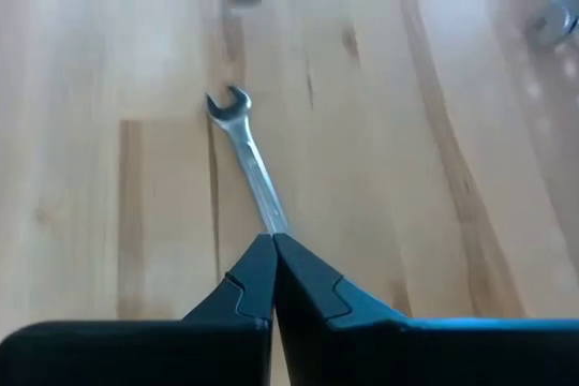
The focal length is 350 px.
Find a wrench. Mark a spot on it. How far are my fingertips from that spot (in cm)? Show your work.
Where the fingertips would meet: at (286, 250), depth: about 10.9 cm
Wrench: at (229, 117), depth: about 18.0 cm
Forward = object depth - fingertip depth = 18.0 - 10.9 = 7.1 cm
Right of the fingertips: about -2.2 cm
Down from the fingertips: about -5.6 cm
Total distance = sqrt(forward^2 + right^2 + down^2) = sqrt(7.1^2 + (-2.2)^2 + (-5.6)^2) = 9.3 cm
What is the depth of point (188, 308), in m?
0.15
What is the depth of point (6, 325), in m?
0.15
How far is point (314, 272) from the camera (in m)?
0.08
